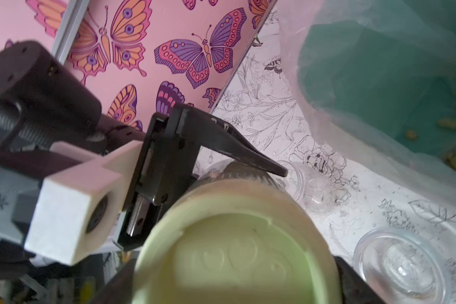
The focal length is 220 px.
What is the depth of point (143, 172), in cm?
16.1
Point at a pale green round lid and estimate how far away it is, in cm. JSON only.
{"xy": [236, 276], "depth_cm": 8.6}
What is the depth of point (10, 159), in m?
0.089
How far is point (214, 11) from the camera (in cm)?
62.9
